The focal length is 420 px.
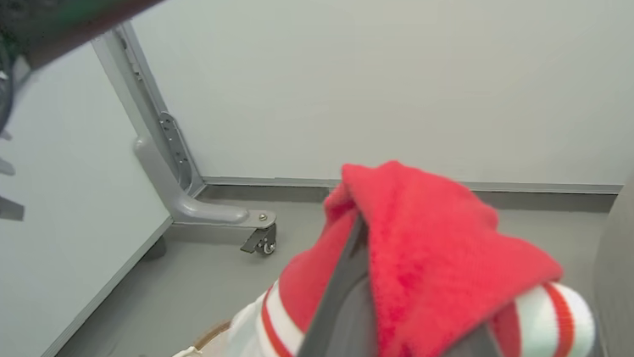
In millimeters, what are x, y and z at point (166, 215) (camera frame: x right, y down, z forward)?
(-280, 70, 843)

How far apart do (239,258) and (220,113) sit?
0.284 m

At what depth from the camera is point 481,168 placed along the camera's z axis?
719 millimetres

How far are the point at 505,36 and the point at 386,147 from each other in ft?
0.929

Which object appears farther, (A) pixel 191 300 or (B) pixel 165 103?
(B) pixel 165 103

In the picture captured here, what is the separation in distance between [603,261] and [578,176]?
0.946ft

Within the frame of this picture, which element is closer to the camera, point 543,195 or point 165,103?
point 543,195

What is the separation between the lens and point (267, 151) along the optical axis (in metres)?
0.861

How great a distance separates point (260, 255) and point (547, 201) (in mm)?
571

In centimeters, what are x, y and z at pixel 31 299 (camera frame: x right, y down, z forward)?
(-38.5, 16.5, 62.6)

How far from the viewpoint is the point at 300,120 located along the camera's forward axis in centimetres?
79.0

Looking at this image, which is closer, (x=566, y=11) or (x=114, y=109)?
(x=566, y=11)

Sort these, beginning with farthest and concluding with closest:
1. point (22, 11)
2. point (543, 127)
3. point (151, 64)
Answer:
point (151, 64) → point (543, 127) → point (22, 11)

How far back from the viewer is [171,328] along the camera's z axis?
2.426 ft

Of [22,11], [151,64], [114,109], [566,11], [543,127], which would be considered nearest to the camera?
[22,11]

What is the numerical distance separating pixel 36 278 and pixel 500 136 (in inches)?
28.57

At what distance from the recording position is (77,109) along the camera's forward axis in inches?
26.47

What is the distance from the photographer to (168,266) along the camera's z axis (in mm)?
871

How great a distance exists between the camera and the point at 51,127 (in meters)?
0.638

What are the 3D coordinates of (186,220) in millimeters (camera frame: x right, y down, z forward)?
(-243, 80, 839)

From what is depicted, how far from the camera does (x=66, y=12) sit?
0.324 ft

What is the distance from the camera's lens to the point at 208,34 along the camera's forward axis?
0.748 m

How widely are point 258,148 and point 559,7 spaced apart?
1.947 ft
